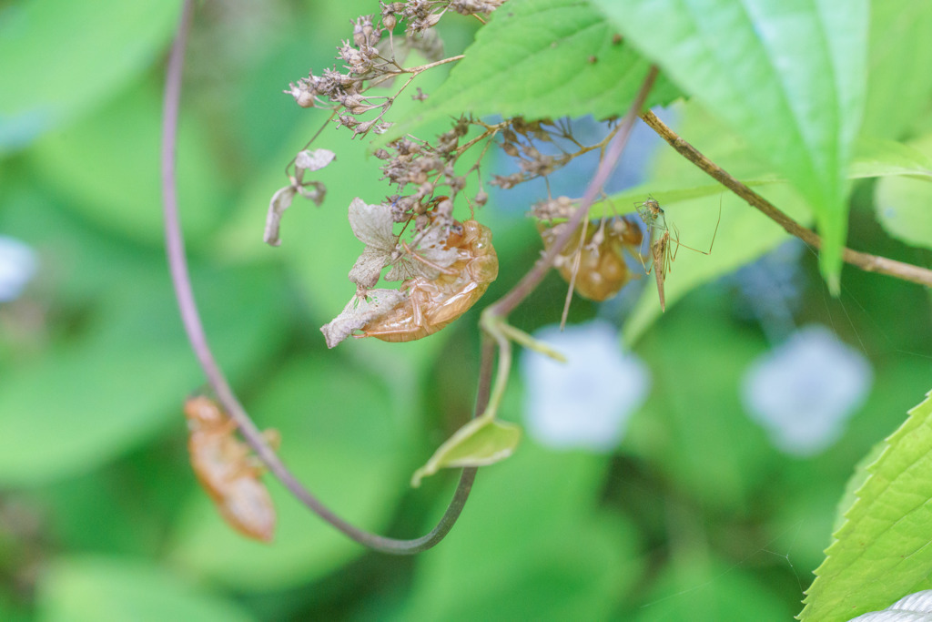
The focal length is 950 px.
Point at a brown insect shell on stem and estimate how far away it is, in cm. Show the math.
Location: (441, 289)
Edges: (382, 340), (491, 242)
Apparent span = sqrt((491 - 382)^2 + (340 - 242)^2) = 147 px
Physical span ≈ 2.3 cm
Distance = focal length * physical span / apparent span = 950 * 2.3 / 147 = 14.9 cm
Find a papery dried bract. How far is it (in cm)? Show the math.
Location: (297, 188)
Edges: (263, 239), (324, 149)
Apparent span = sqrt((324 - 263)^2 + (239 - 149)^2) = 109 px
Physical span ≈ 1.8 cm
Distance = focal length * physical span / apparent span = 950 * 1.8 / 109 = 15.7 cm
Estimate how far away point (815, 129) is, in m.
0.12
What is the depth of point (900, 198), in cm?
17.2
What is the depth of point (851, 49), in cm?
11.9
